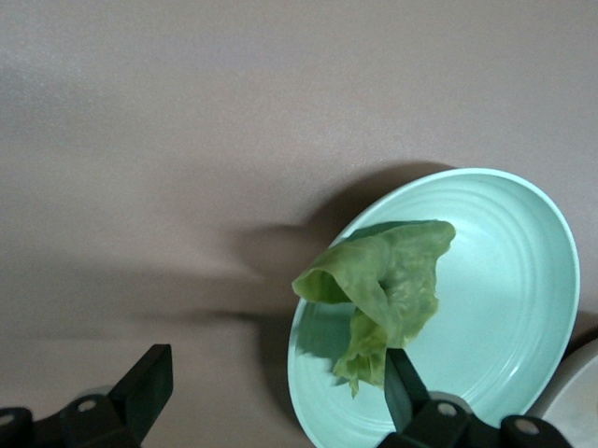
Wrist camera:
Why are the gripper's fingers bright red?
They aren't red; they're black.
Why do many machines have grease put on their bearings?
Grease reduces friction and wear between the moving parts.
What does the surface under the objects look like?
It is a plain, greyish-beige surface with soft shadows across it.
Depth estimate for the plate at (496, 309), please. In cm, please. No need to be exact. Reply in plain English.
About 24 centimeters from the camera.
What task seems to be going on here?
Moving a lettuce leaf onto or off a plate.
